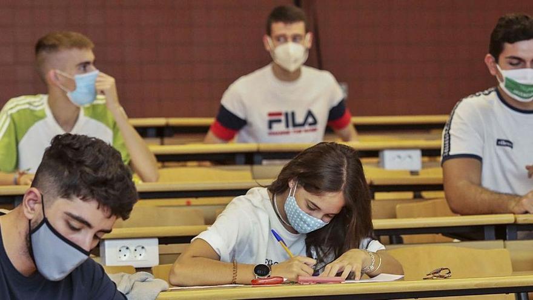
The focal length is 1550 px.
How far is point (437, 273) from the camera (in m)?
4.691
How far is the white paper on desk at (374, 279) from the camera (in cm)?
467.9
